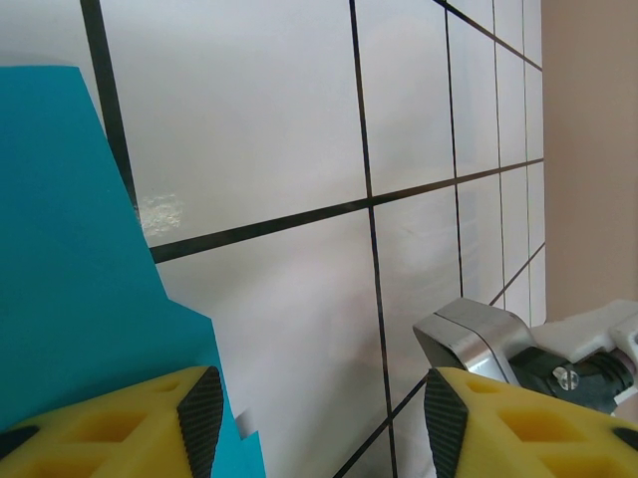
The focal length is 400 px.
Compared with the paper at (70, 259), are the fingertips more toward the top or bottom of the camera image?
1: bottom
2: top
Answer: 1
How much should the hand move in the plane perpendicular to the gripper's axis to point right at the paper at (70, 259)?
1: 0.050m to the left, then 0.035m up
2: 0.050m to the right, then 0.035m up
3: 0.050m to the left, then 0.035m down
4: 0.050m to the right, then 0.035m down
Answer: 1
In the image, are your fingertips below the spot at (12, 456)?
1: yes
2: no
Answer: 2
